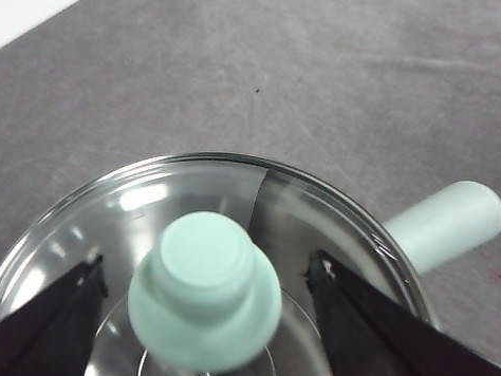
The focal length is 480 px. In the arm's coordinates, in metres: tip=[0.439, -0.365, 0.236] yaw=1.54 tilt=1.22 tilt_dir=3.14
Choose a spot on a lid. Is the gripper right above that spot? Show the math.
Lid: pixel (294, 214)
Spot straight below the gripper: (217, 314)
Offset right in the image ~ 0.033 m
Offset up in the image ~ 0.069 m
Image right, in the arm's axes = (cos(yaw), sin(yaw)) = (cos(1.54), sin(1.54)) = (0.031, 1.000)
Image up, in the arm's axes = (-sin(yaw), cos(yaw)) = (-1.000, 0.031)
Move = offset right * image right + offset up * image up = 0.033 * (0.031, 1.000) + 0.069 * (-1.000, 0.031) = (-0.068, 0.035) m
New position = tip + move = (0.439, -0.365) + (-0.068, 0.035) = (0.371, -0.330) m
Length of the move = sqrt((-0.068)**2 + 0.035**2) = 0.076 m
Lined up (within 0.02 m)? 0.076 >= 0.02, so no
